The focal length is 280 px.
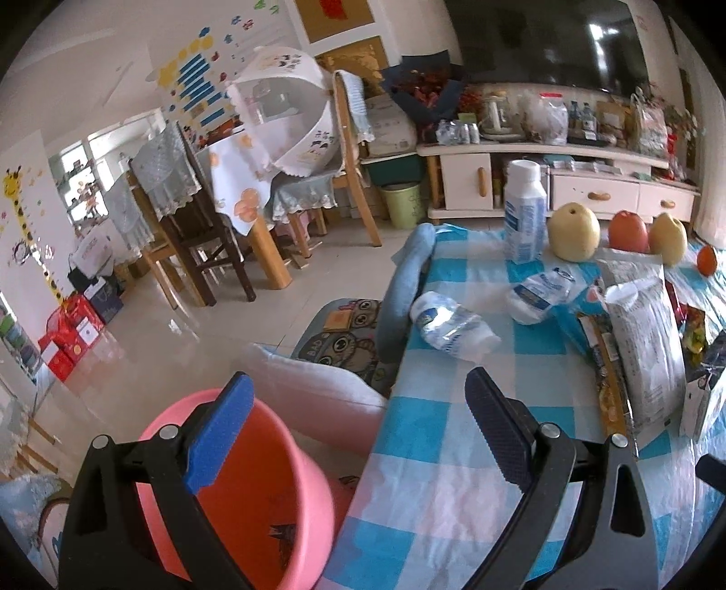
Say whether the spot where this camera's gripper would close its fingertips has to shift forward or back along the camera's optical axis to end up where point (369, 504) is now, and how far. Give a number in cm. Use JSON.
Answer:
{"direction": "forward", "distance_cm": 3.1}

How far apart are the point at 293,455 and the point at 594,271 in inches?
15.99

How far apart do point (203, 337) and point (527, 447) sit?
1.44 m

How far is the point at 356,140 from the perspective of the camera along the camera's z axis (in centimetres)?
116.4

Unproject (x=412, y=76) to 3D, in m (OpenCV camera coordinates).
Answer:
(0.268, -1.089, 1.040)

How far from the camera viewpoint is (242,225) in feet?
3.65

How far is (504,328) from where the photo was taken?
0.26 m

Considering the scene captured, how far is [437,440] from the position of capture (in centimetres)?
19.1

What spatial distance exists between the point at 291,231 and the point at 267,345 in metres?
0.76

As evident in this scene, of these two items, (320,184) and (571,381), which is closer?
(571,381)

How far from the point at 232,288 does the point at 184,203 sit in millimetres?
681

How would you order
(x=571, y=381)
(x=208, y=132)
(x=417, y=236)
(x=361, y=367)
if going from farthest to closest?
(x=208, y=132) → (x=361, y=367) → (x=417, y=236) → (x=571, y=381)

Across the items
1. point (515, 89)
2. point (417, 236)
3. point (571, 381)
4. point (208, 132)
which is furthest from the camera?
point (208, 132)

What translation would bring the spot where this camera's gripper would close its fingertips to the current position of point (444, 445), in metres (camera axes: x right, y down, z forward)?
(0.067, 0.081, 0.055)

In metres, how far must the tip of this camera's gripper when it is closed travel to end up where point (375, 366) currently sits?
0.39

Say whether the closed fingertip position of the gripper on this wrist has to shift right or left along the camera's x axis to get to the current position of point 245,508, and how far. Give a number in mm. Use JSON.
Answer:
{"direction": "left", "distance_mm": 129}

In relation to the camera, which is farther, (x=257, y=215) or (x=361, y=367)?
(x=257, y=215)

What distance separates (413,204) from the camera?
140.1 cm

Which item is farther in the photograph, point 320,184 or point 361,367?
point 320,184

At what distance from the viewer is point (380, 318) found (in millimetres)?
348

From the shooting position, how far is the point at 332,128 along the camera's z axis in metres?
1.05

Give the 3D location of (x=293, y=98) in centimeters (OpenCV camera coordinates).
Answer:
(-33.2, -101.0, 113.2)

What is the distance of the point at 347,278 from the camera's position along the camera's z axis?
1.28 meters

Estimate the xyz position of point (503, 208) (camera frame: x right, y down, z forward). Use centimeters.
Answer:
(72.0, -43.5, 120.1)

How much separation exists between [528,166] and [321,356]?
0.50 meters

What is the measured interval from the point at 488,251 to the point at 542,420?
0.27 meters

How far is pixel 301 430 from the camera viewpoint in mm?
271
